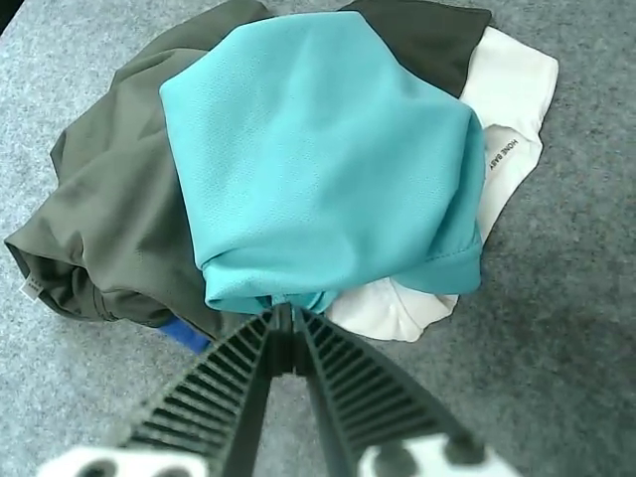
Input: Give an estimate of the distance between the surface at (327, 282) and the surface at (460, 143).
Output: around 9.2 cm
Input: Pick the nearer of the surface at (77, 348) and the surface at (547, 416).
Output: the surface at (547, 416)
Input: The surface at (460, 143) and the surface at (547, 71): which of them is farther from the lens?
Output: the surface at (547, 71)
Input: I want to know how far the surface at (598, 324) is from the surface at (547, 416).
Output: around 6.1 cm
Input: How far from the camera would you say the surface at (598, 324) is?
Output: around 25.8 cm
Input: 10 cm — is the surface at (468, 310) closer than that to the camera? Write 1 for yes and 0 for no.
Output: 0
